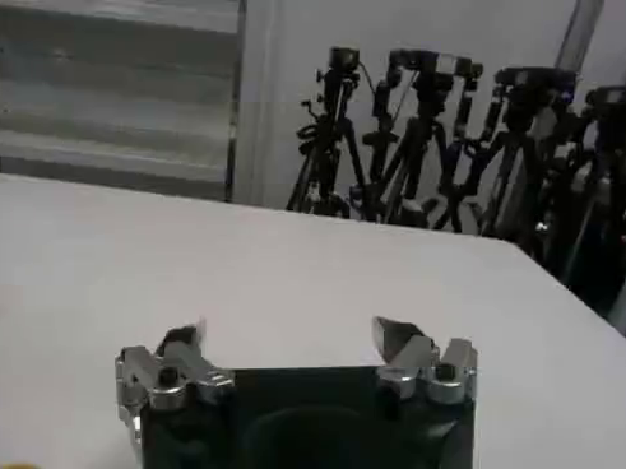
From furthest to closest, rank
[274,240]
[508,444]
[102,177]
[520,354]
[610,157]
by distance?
[102,177] → [610,157] → [274,240] → [520,354] → [508,444]

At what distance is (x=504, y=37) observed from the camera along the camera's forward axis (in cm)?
153.0

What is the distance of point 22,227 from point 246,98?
1013 millimetres

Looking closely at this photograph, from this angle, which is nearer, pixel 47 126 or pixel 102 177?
pixel 47 126

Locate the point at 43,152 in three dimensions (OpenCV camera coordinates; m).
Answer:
(-0.700, -0.214, 1.048)

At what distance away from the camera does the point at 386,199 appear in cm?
125.4

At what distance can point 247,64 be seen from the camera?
1.355m

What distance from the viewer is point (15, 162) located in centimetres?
139.2

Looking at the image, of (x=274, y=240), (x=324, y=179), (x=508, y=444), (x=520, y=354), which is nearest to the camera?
(x=508, y=444)

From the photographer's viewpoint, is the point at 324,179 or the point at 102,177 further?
the point at 102,177

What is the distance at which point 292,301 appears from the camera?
0.410 m

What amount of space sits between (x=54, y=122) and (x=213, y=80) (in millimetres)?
532

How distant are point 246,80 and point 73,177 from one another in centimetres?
69.1

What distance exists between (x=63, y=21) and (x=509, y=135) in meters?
1.407

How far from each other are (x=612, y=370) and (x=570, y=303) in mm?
126

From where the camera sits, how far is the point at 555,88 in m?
1.132

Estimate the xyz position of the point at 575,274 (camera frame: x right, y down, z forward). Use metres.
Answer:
(0.772, 0.119, 1.292)

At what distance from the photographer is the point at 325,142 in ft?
3.598

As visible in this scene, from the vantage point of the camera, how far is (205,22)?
99.5cm

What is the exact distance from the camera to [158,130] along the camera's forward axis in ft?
4.572

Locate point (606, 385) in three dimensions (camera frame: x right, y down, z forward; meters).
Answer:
(0.243, 0.125, 0.363)

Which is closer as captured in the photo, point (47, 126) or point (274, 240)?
point (274, 240)

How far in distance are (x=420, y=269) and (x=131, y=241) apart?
34.7cm
